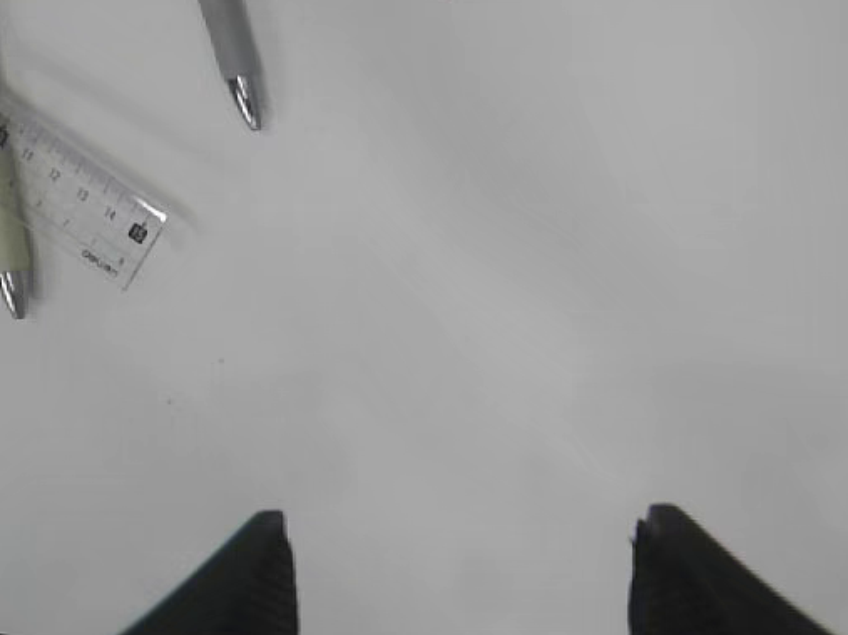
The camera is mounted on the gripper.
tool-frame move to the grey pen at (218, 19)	Left: 69 millimetres, up: 64 millimetres and forward: 169 millimetres
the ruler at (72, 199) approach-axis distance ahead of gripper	154 millimetres
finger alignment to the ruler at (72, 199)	Left: 116 millimetres and up: 13 millimetres
